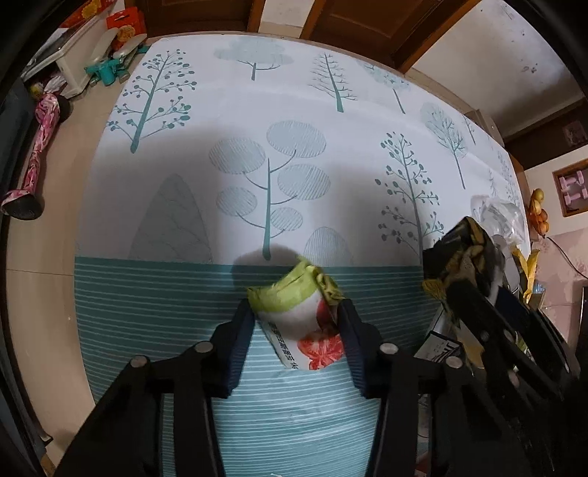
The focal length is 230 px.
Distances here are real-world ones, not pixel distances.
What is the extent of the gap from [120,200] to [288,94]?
15.0cm

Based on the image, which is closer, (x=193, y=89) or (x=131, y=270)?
(x=131, y=270)

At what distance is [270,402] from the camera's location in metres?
0.121

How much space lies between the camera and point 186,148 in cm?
12.8

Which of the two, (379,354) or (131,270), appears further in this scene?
(131,270)

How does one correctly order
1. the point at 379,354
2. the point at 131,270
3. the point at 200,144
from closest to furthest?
the point at 379,354, the point at 131,270, the point at 200,144

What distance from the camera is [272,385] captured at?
12.3 centimetres

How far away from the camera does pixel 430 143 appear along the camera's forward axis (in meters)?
0.194

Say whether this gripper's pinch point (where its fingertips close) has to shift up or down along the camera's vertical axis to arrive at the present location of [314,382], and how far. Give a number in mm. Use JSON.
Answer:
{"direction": "down", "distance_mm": 54}

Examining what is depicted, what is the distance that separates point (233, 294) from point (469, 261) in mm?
141

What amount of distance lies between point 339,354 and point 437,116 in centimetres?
29.9

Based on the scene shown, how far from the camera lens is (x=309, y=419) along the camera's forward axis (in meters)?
0.125

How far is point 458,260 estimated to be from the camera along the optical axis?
0.360 feet

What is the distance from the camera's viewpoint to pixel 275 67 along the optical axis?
15.6 centimetres

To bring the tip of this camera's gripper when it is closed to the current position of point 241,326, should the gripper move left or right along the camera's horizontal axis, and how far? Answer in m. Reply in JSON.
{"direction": "left", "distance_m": 0.022}

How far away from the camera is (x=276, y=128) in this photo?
0.147m

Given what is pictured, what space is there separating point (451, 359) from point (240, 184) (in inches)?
5.66

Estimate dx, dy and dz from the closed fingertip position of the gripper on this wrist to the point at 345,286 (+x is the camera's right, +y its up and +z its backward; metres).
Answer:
(0.035, 0.009, -0.014)

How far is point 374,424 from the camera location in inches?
5.37

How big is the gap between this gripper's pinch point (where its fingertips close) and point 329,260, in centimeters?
3.8

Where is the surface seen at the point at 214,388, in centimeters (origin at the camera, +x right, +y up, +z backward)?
(-2.7, -4.8, -6.3)

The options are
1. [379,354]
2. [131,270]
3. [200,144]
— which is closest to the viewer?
[379,354]

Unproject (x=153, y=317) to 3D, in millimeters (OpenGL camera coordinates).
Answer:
(-82, -41, -111)

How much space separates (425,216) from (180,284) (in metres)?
0.195

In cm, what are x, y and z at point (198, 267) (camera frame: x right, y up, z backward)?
(-5.5, -1.1, -12.2)

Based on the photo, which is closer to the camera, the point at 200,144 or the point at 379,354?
the point at 379,354

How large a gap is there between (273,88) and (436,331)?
251 mm
